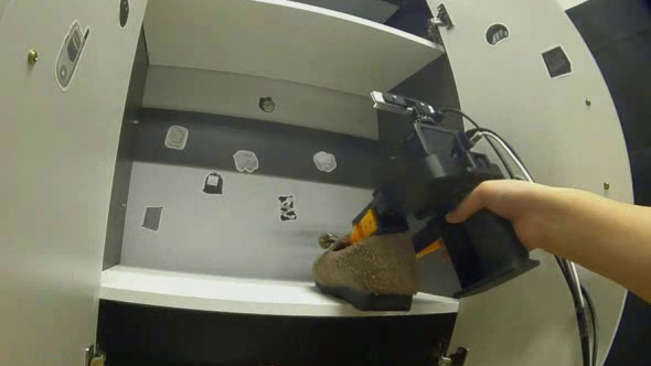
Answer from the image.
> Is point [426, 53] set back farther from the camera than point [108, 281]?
yes
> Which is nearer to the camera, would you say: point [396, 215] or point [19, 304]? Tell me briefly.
Point [19, 304], by the look of it.
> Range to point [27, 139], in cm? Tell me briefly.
Roughly 11.4 cm from the viewpoint.
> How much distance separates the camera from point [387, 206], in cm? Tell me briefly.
37.3 cm from the camera.
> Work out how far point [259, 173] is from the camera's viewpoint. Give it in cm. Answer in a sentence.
The depth is 65.5 cm.
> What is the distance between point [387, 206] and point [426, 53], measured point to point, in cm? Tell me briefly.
Roughly 37.8 cm.
